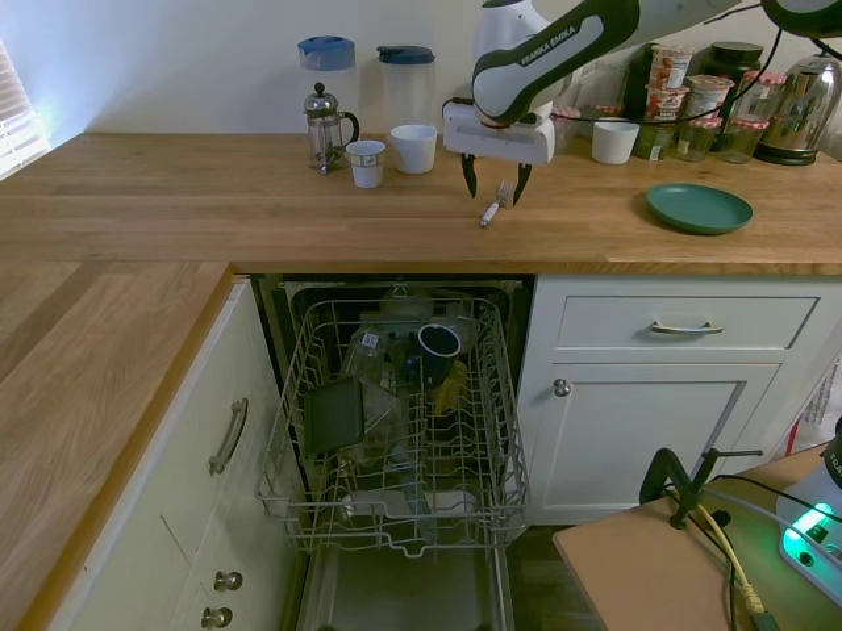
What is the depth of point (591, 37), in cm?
59.7
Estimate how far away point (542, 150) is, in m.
0.884
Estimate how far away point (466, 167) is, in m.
0.984
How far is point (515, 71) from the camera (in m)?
0.678
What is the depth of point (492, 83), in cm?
70.3
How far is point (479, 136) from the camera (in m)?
0.919
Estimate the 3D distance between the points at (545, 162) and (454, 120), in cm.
17.7
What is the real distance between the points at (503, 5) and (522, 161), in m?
0.251
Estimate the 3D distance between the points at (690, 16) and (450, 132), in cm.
44.6
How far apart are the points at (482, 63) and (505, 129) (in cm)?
18.4
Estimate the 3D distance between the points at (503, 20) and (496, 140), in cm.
19.9
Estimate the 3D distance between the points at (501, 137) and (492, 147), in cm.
2.6
